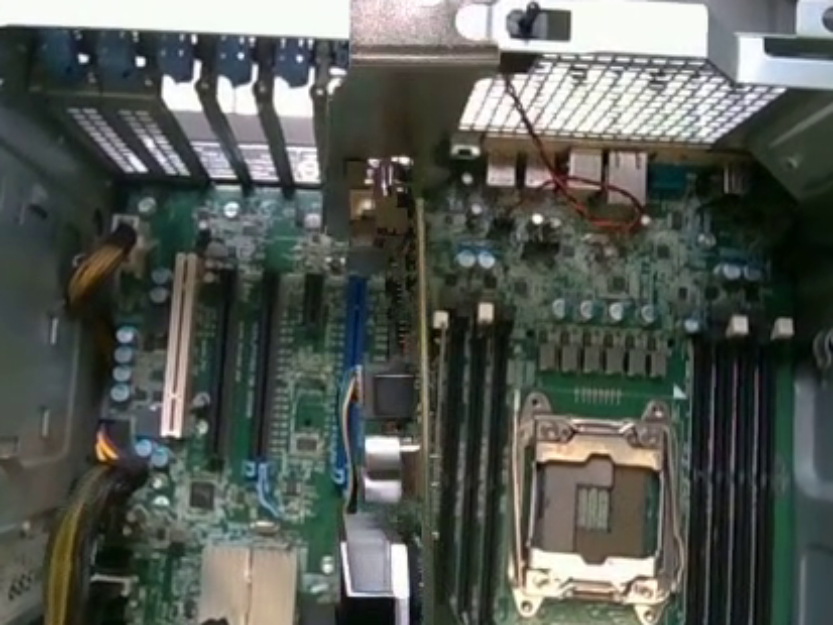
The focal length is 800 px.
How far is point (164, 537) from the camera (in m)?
0.38
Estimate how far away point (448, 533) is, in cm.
36.8
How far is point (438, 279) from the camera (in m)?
0.38
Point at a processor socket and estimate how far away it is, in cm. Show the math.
Pixel: (596, 535)
Opposite edges: (596, 600), (600, 419)
Size in the image = sqrt((600 - 596)^2 + (600 - 419)^2) = 181 px
Physical size ≈ 8.3 cm
Distance from the camera = focal length * physical size / size in the image = 800 * 8.3 / 181 = 36.7 cm
